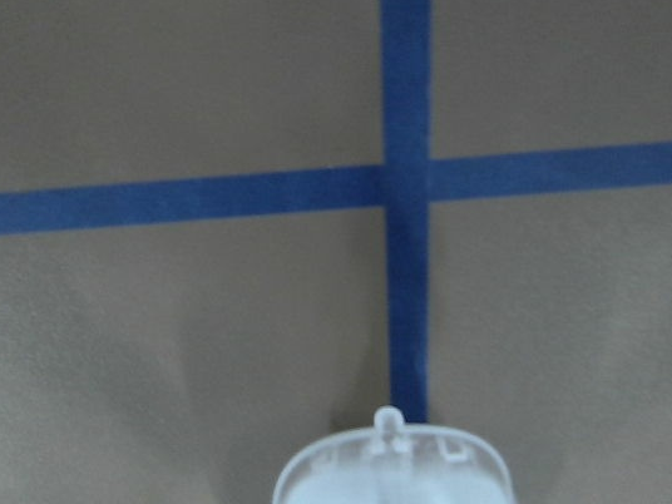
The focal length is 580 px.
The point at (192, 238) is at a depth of 14 centimetres.
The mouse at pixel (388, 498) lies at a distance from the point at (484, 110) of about 10 centimetres.
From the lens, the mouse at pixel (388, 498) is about 14 centimetres away.
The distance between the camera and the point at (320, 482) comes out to 15 centimetres.
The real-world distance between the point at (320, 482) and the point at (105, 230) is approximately 8 centimetres.
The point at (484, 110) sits 13 centimetres from the camera.
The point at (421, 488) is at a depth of 14 centimetres.
